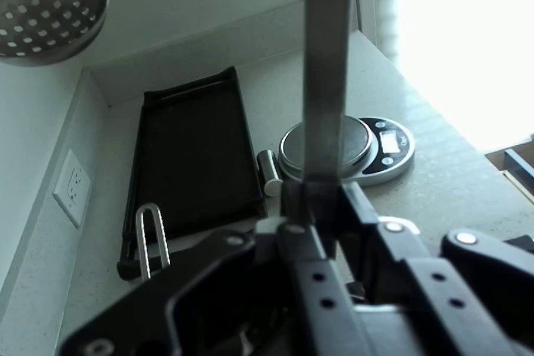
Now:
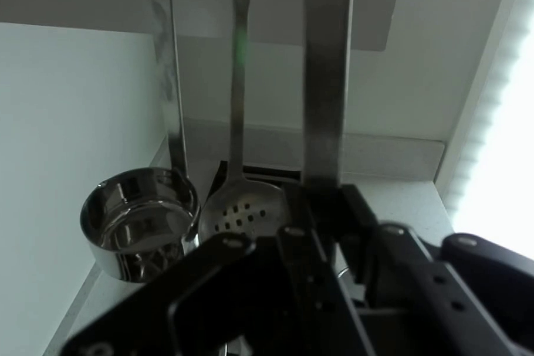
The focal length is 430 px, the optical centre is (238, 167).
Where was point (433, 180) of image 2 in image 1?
[359, 29]
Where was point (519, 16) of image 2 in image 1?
out of view
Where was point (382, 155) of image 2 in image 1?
[299, 23]
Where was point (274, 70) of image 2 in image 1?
out of view
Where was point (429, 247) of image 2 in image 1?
on the gripper
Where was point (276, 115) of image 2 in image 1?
[180, 25]
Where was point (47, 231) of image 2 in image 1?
out of view
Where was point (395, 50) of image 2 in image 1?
out of view
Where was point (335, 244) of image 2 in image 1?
on the gripper
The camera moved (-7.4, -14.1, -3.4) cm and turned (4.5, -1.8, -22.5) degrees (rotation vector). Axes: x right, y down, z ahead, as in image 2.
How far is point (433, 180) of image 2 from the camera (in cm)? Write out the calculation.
In image 1: (359, 29)
Lens distortion: small
Without the rotation = (359, 29) rotated by (-4.5, 1.8, 22.5) degrees = (408, 122)
Shift in y = 122 − 180 = -58 px
Pixels from centre = 122 − 167 = -45 px
Depth = (focal length × move down − pixels from centre × move ahead) ÷ shift = (430 × (-14.1) − (-45) × (-3.4)) ÷ (-58) = (-6063 − 153) ÷ (-58) = -6216 ÷ (-58) = 107.2 cm
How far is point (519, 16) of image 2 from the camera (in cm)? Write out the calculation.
In image 1: out of view, so can't triangulate
Depth ≈ 91.1 cm
